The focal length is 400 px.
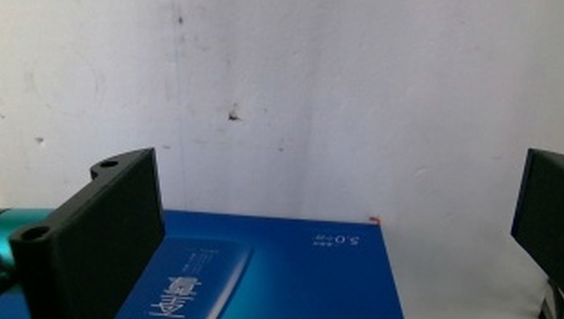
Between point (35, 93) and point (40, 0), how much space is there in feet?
0.220

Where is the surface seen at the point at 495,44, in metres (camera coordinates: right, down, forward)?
(0.146, -0.078, 0.258)

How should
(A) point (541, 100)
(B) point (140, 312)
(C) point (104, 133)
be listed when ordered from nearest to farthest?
(B) point (140, 312) < (A) point (541, 100) < (C) point (104, 133)

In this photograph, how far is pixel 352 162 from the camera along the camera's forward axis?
29.5 centimetres

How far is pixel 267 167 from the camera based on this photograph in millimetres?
303

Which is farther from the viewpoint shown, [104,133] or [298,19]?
[104,133]

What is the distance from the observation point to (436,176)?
0.291 meters

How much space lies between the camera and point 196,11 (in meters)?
0.273

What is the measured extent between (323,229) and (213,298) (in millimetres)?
106

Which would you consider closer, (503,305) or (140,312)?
(140,312)

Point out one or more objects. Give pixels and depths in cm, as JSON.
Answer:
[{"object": "blue carton", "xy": [282, 301], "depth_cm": 22.3}]

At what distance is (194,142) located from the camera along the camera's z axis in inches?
11.90

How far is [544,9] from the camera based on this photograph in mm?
249

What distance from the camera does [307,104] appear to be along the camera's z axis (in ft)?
0.933

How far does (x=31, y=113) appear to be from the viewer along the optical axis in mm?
308

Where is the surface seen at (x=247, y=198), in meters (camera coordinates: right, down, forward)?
(-0.027, 0.031, 0.313)

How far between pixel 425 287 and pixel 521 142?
13.9 centimetres

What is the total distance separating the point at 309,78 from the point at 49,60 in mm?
190
